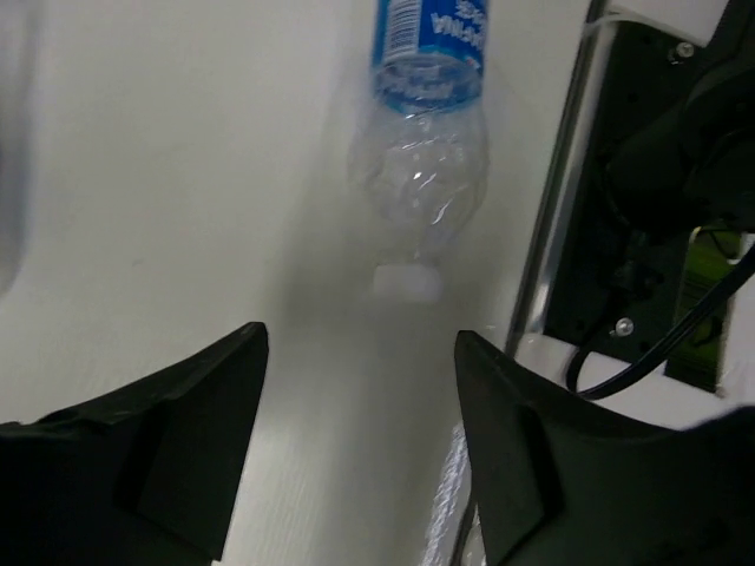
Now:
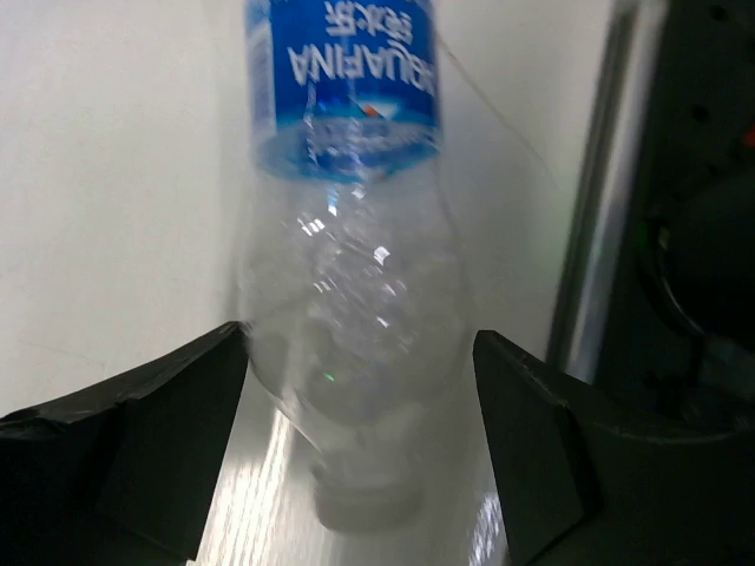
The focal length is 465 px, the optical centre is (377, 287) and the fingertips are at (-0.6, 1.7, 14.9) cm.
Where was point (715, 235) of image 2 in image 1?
[636, 157]
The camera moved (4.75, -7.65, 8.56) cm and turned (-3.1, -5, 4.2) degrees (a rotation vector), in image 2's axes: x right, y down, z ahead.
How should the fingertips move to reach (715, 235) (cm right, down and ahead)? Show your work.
In image 1: (636, 157)
Lens distortion: small
Corrected for the turn = (636, 157) rotated by (3.1, 5, -4.2) degrees = (685, 100)
Parallax in y = 100 - 235 = -135 px
Pixels from centre = 100 - 287 = -187 px
Depth = (focal length · move down - pixels from centre · move ahead) / parallax = (465 · (-7.65) - (-187) · 8.56) / (-135) = (-3557.25 - (-1600.72)) / (-135) = -1956.53 / (-135) = 14.5 cm
Right of the camera ≈ 10.7 cm
Down from the camera ≈ -1.6 cm
Offset = (right, down, depth) - fingertips = (10.7, -1.6, 14.5) - (-0.6, 1.7, 14.9) = (11.3, -3.3, -0.4) cm
Would closing now pinch that exact spot? no
